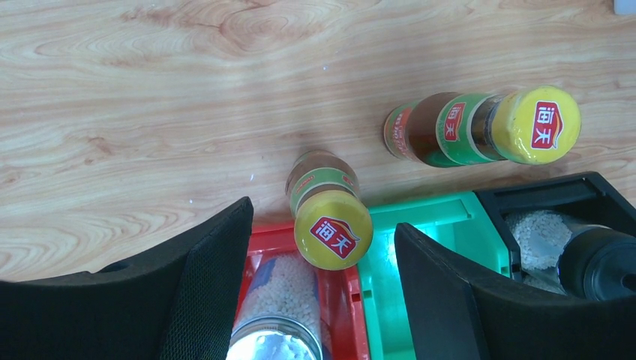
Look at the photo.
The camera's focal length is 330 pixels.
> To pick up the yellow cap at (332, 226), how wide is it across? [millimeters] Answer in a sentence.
Measured across, the yellow cap at (332, 226) comes to 32 millimeters.
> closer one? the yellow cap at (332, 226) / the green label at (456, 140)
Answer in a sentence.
Between the yellow cap at (332, 226) and the green label at (456, 140), the one that comes first in depth is the yellow cap.
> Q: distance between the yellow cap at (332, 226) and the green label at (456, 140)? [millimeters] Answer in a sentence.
The segment joining the yellow cap at (332, 226) and the green label at (456, 140) has a length of 90 millimeters.
